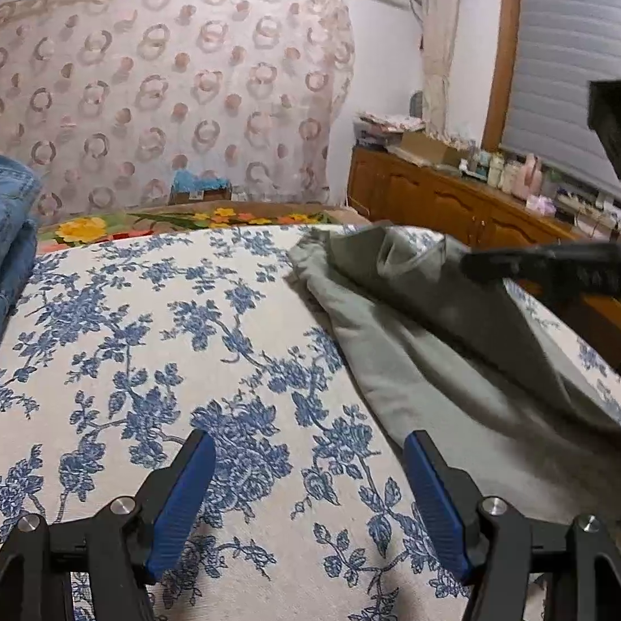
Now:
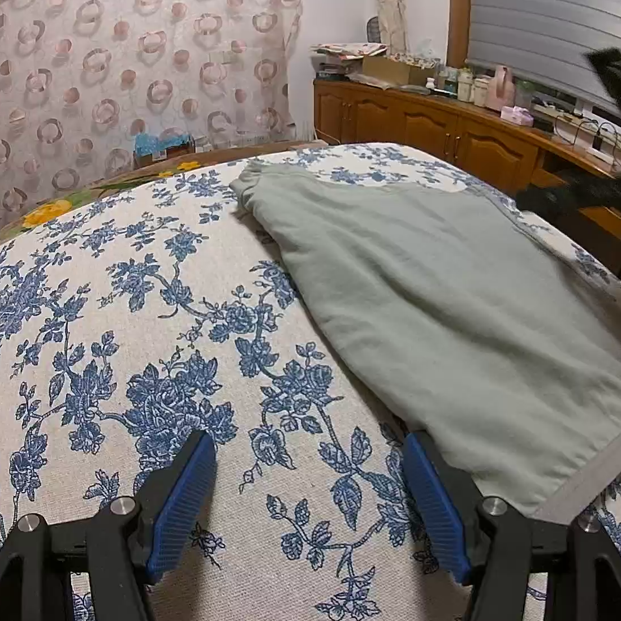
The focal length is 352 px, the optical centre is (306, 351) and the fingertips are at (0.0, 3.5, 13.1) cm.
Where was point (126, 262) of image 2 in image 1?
[188, 302]
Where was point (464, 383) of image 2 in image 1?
[477, 452]
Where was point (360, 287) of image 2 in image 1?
[399, 366]
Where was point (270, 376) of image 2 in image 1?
[321, 428]
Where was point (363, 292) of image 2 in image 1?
[402, 370]
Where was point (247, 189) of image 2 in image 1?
[303, 260]
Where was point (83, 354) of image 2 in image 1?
[146, 379]
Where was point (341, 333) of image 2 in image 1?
[382, 402]
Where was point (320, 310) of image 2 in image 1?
[366, 381]
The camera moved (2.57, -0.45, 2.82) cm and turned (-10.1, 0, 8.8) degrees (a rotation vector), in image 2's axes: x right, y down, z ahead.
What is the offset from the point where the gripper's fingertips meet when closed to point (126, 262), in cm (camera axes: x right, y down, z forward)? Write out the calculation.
Same point in image 1: (188, 302)
Lens distortion: too large to triangulate
Depth by eye ≈ 20.4 cm
Right of the camera ≈ -11.9 cm
Down from the camera ≈ -5.9 cm
Offset = (right, down, depth) − fingertips = (-11.9, -5.9, 20.4) − (0.0, 3.5, 13.1) = (-11.9, -9.4, 7.3) cm
Is that point where the fingertips would close? no
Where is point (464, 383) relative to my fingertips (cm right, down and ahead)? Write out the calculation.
Same point in image 1: (477, 452)
Lens distortion: too large to triangulate
Depth by eye ≈ 13.7 cm
Right of the camera ≈ 6.6 cm
Down from the camera ≈ 1.3 cm
Offset = (right, down, depth) − fingertips = (6.6, 1.3, 13.7) − (0.0, 3.5, 13.1) = (6.6, -2.2, 0.6) cm
Is that point where the fingertips would close? no
